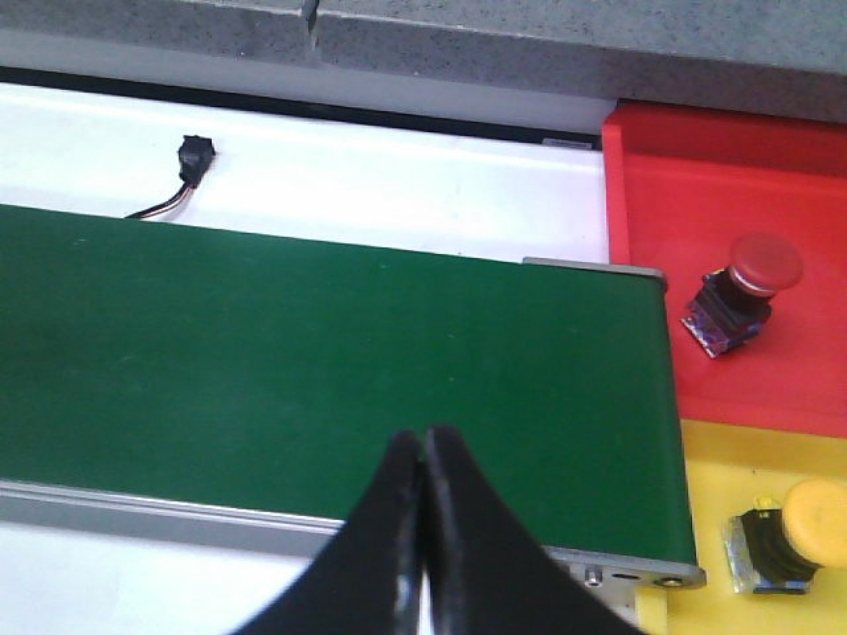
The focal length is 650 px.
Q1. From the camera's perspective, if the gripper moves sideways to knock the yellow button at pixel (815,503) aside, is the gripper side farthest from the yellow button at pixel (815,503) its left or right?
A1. left

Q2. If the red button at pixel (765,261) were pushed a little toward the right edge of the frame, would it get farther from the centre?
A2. yes

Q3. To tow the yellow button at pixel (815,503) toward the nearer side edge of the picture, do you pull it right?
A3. yes

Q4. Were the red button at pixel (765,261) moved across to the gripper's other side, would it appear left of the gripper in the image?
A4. yes

